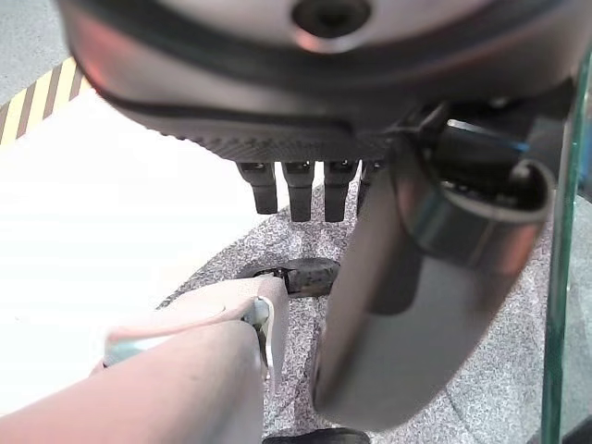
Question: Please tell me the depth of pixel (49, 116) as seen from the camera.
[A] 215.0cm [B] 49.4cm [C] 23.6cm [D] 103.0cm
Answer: B

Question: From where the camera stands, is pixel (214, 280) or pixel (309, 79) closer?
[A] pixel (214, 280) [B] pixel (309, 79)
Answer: B

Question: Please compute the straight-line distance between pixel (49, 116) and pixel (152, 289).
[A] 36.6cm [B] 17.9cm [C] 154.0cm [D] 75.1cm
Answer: A

